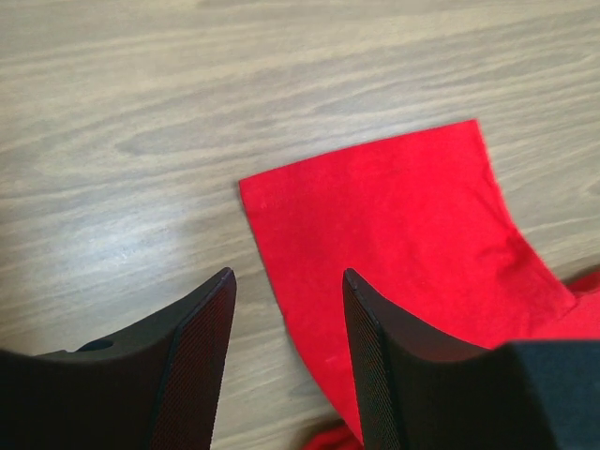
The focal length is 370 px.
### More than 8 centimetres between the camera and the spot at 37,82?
Yes.

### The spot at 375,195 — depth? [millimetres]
The spot at 375,195 sits about 231 millimetres away.

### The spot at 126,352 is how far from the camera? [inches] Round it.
3 inches or so.

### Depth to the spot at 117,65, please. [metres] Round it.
About 0.20 metres from the camera.

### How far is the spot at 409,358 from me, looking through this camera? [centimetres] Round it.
It's about 6 centimetres away.

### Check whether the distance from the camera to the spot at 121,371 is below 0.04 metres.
No.

